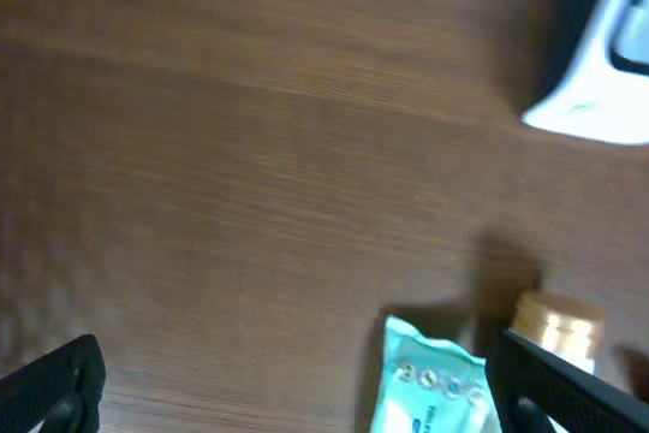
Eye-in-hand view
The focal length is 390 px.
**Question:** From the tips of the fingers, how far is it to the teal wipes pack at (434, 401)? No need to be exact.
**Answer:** about 21cm

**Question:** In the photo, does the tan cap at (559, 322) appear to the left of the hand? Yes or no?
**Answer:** no

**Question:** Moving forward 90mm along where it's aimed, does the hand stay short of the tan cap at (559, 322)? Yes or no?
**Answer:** yes

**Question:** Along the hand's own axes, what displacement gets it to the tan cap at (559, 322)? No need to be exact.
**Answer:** 16cm to the right, then 9cm down, then 12cm forward

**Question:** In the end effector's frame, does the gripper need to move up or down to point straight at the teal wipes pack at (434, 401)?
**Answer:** down

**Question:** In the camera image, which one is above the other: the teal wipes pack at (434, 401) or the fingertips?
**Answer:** the fingertips

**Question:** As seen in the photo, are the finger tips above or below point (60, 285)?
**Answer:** below

